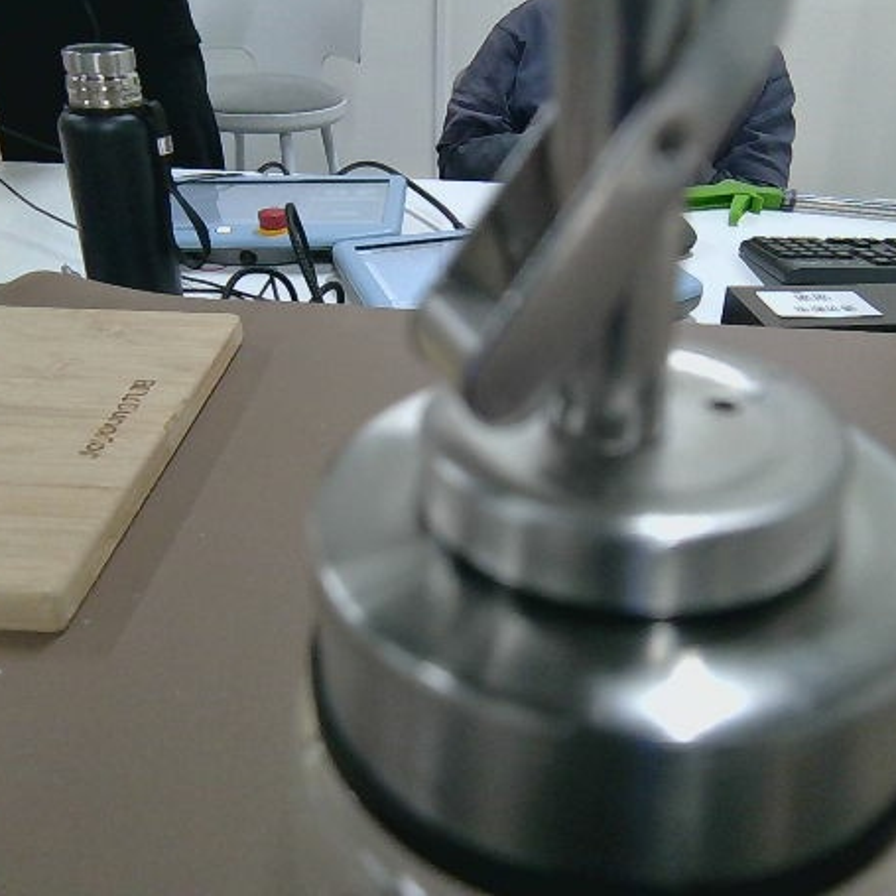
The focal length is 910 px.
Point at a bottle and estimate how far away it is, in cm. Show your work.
Position in the image: (113, 132)
Opposite edges: (66, 172), (167, 165)
Apparent size = sqrt((167 - 66)^2 + (172 - 165)^2) = 101 px
Actual size ≈ 7.1 cm
Distance from the camera = focal length * actual size / apparent size = 910 * 7.1 / 101 = 64.0 cm
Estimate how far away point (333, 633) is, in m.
0.15
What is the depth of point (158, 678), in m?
0.29
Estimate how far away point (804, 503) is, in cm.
13.7
